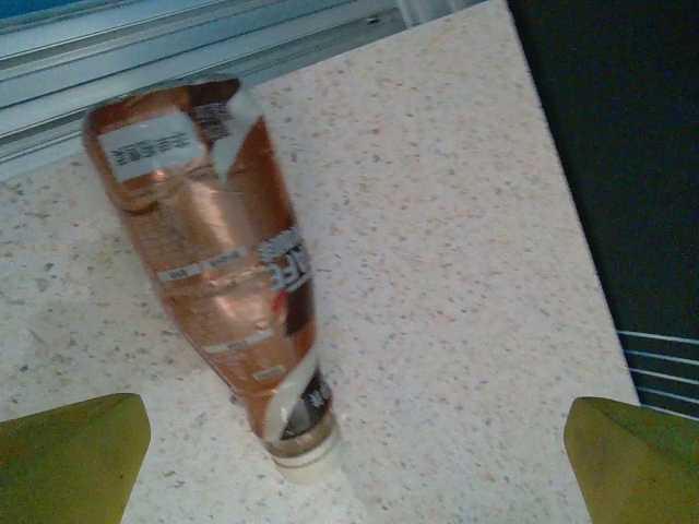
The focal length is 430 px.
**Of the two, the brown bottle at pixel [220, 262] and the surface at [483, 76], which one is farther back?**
The surface at [483, 76]

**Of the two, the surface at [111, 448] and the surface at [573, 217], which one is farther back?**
The surface at [573, 217]

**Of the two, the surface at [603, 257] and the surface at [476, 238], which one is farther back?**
The surface at [603, 257]

